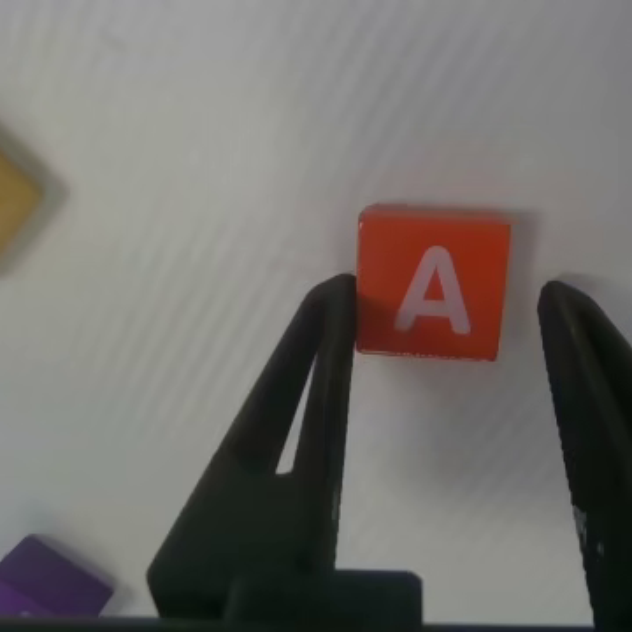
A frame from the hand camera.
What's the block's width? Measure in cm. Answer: 3.0 centimeters
